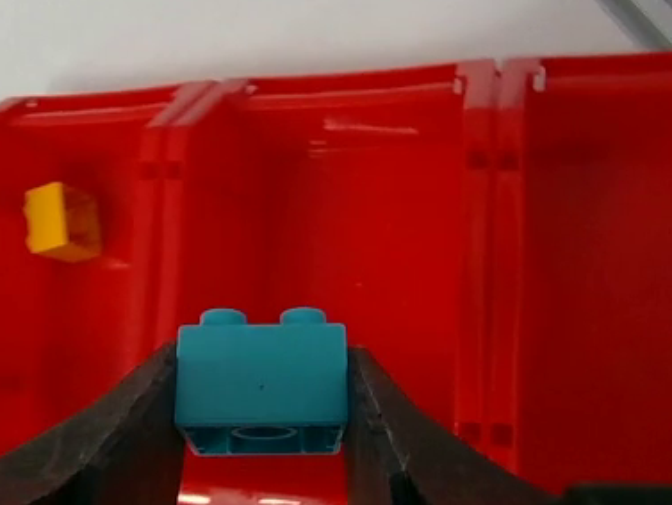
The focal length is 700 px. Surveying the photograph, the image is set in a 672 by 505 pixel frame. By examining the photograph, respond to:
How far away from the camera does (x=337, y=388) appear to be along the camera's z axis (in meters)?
0.12

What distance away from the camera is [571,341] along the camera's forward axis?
28.6cm

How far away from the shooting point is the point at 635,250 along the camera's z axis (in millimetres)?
286

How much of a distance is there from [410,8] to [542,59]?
77 mm

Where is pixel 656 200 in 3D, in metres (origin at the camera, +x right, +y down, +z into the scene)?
(0.127, -0.020, 0.287)

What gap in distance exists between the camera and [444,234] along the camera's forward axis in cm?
30.6

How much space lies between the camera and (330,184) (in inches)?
12.69

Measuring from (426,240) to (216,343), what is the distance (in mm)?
193

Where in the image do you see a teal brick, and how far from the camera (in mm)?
[261,380], 122 mm

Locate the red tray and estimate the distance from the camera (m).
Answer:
[332, 84], 0.294 m

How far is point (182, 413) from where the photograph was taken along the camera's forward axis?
0.404 feet

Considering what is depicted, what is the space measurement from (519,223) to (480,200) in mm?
15

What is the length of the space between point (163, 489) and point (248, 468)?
5.32 inches

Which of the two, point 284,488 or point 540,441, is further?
point 540,441

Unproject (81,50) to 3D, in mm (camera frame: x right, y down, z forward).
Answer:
(-136, -107, 368)

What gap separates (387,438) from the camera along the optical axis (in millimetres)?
94

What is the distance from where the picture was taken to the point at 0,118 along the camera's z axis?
1.062 feet

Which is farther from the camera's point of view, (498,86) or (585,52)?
(585,52)

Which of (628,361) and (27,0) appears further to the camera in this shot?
(27,0)

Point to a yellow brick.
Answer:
(63, 220)
